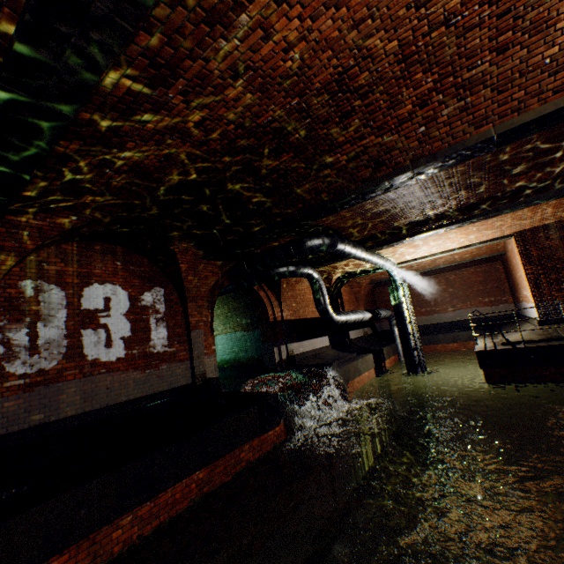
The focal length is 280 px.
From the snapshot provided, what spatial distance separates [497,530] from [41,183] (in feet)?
46.7

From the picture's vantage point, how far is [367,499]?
10188 millimetres

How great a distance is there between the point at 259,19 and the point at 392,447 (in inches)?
642

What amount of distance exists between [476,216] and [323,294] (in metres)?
5.62

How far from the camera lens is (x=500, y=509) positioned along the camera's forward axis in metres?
9.12

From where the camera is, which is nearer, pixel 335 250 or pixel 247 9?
pixel 247 9

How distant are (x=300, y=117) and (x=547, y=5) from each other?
9.47ft

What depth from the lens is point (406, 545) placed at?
27.8 ft

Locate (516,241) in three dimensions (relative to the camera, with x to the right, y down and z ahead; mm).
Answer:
(9961, -1701, 11961)

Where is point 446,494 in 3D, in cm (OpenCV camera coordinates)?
(616, 797, 1056)

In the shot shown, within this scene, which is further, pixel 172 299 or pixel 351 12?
pixel 172 299

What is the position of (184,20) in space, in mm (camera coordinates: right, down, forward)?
(-849, -2278, 2459)

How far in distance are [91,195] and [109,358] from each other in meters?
3.98

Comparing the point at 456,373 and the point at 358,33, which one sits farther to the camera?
the point at 456,373

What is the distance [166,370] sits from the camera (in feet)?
26.3

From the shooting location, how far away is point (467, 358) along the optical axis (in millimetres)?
19141

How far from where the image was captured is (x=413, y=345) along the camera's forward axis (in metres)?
14.1

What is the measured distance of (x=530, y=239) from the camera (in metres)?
11.7

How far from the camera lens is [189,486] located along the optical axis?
549 cm

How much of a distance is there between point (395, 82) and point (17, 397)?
8428 millimetres

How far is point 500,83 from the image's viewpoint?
152 inches

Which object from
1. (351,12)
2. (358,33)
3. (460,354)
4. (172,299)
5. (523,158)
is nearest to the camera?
(351,12)

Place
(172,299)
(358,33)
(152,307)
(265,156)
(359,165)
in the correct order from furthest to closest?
1. (172,299)
2. (152,307)
3. (359,165)
4. (265,156)
5. (358,33)
